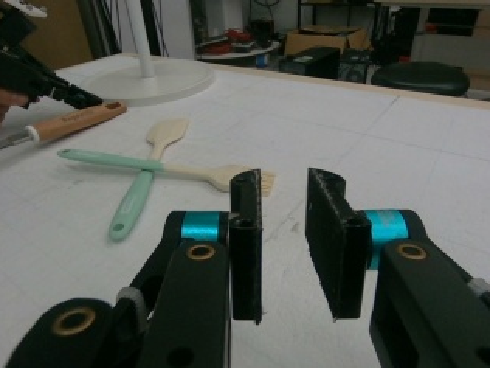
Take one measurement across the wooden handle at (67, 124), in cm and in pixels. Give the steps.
Physical span ≈ 11.4 cm
Edge pixels: (32, 135), (125, 106)
Span in pixels = √((125 − 32)² + (135 − 106)²) = 97 px
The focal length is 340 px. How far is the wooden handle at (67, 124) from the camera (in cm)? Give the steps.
Depth = focal length × physical span ÷ span in pixels = 340 × 11.4 ÷ 97 = 40.0 cm
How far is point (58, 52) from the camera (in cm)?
179.0
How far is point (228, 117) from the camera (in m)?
0.403
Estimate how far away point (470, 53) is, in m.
1.649
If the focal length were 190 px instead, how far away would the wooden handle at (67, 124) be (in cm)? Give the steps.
Depth = focal length × physical span ÷ span in pixels = 190 × 11.4 ÷ 97 = 22.3 cm
